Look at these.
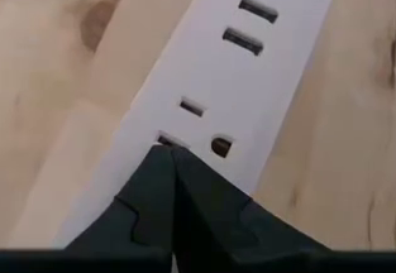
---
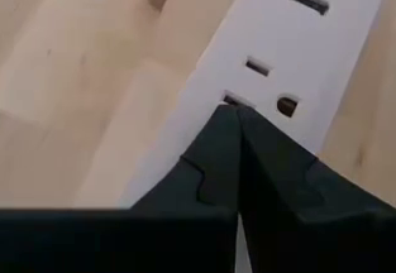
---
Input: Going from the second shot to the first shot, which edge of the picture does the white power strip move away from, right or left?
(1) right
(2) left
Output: (1) right
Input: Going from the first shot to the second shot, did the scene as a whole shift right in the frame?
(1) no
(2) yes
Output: (2) yes
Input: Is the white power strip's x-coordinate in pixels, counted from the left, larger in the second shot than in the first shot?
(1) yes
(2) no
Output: (1) yes
